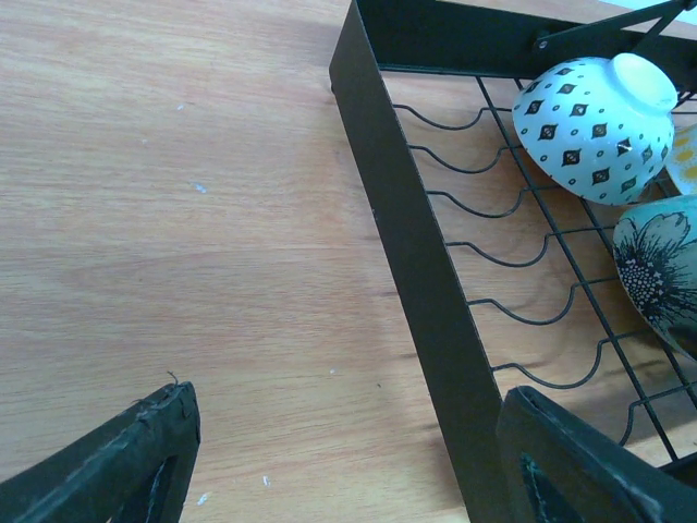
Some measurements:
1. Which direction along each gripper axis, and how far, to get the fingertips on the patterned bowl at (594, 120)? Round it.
right by 15 cm, up by 3 cm, forward by 21 cm
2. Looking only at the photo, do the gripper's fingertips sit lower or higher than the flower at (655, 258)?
lower
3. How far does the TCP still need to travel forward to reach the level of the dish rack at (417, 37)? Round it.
25 cm
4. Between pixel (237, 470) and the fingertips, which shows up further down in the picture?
pixel (237, 470)
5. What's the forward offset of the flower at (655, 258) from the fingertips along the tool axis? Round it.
16 cm
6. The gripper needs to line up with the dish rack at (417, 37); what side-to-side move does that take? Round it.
right by 4 cm
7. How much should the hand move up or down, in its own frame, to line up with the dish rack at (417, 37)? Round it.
up by 8 cm
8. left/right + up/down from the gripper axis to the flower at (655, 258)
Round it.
right by 18 cm, down by 4 cm
